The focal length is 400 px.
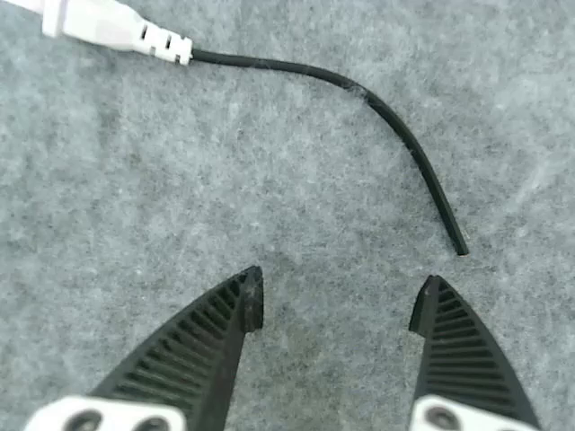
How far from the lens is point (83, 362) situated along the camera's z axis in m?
0.120

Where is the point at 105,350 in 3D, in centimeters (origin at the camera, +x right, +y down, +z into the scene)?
(-5.7, 4.0, 12.2)

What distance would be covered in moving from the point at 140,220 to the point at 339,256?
65 mm

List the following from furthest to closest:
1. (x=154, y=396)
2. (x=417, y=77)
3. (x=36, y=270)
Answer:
(x=417, y=77)
(x=36, y=270)
(x=154, y=396)

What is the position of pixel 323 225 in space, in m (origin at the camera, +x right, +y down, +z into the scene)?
(0.009, 0.003, 0.138)

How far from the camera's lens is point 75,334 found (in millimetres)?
120

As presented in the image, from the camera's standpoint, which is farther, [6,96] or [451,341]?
[6,96]

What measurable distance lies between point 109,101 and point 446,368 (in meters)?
0.119

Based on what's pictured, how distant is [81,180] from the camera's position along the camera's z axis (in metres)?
0.122

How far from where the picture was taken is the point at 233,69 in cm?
13.3

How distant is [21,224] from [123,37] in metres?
0.064

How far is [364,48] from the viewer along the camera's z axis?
0.468 feet

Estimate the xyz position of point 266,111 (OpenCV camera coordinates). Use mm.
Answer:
(-10, -35, 135)

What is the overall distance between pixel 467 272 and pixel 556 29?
0.104 m

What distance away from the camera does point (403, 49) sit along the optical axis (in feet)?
0.478

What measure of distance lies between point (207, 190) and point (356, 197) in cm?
5.1

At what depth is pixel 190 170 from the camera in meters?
0.129

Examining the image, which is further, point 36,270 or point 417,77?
point 417,77

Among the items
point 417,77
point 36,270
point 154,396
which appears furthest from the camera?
point 417,77

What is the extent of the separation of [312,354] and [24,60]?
12.7 cm

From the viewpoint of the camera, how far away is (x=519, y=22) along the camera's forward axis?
0.157m

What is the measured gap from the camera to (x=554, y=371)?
156 millimetres

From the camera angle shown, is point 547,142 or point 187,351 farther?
point 547,142
